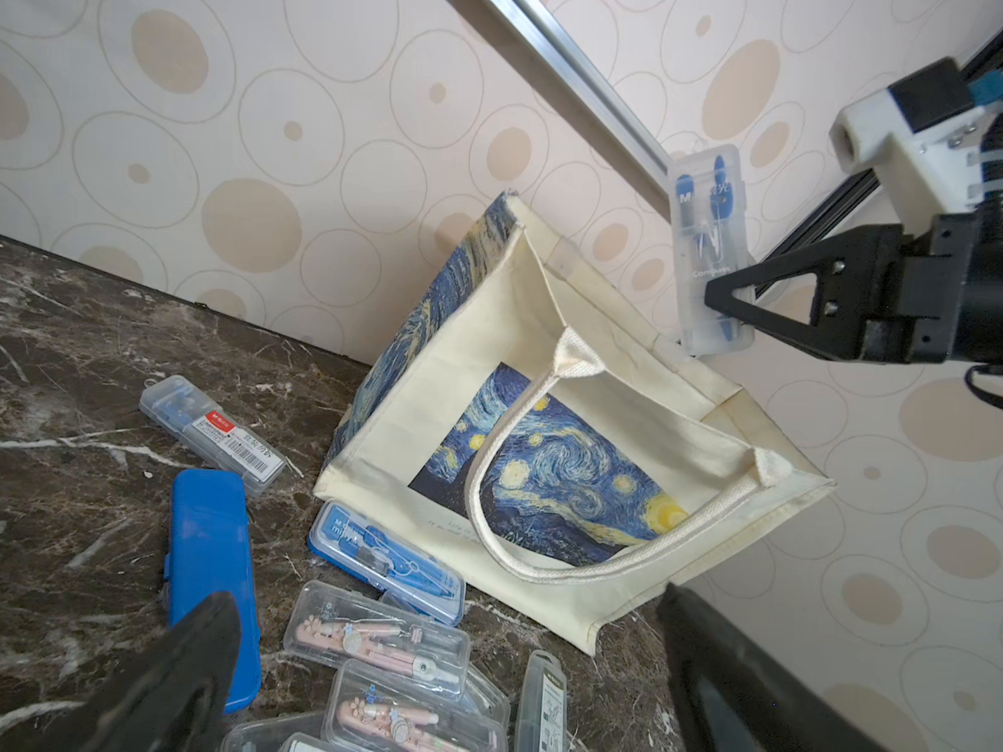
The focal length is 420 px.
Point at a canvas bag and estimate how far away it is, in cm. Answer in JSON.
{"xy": [437, 415], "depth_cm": 34.9}
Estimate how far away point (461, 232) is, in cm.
56.6
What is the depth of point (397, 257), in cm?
56.1
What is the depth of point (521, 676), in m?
0.399
